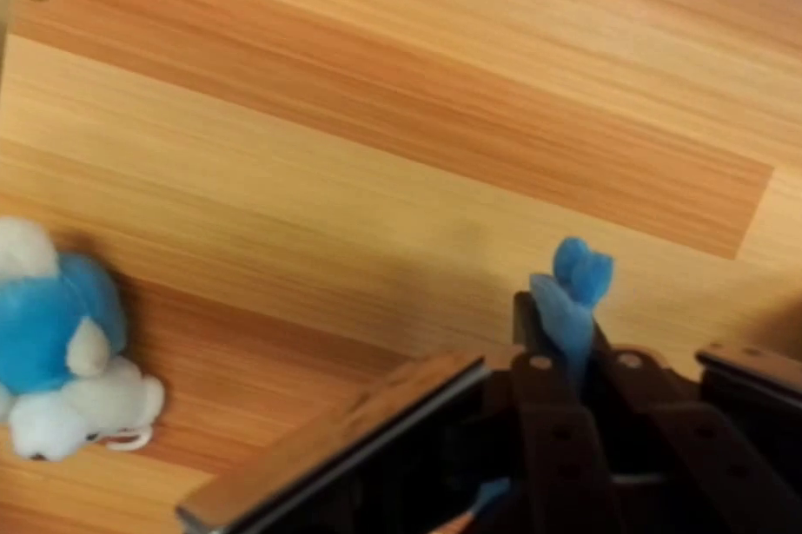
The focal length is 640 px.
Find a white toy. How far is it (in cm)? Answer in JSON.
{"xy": [53, 383], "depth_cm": 17.7}
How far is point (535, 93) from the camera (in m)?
0.190
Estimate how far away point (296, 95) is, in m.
0.190
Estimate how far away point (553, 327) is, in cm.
14.4
